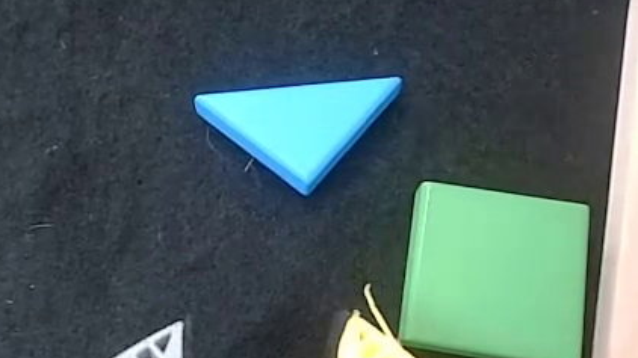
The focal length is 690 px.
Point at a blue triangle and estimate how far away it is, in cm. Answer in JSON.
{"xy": [297, 130], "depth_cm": 15.6}
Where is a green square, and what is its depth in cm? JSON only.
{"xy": [498, 259], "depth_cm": 14.2}
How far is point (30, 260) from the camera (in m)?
0.160
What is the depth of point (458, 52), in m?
0.165
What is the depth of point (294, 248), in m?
0.157
